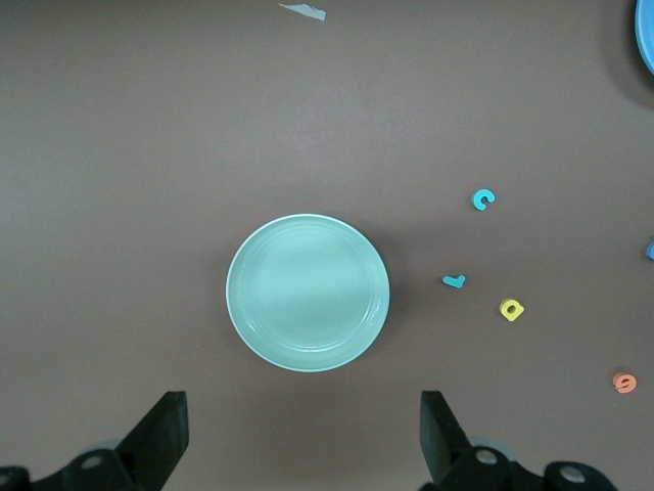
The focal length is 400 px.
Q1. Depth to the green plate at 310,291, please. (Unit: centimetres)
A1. Looks like 50.0 centimetres.

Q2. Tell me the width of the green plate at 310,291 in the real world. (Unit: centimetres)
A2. Somewhere near 19.6 centimetres.

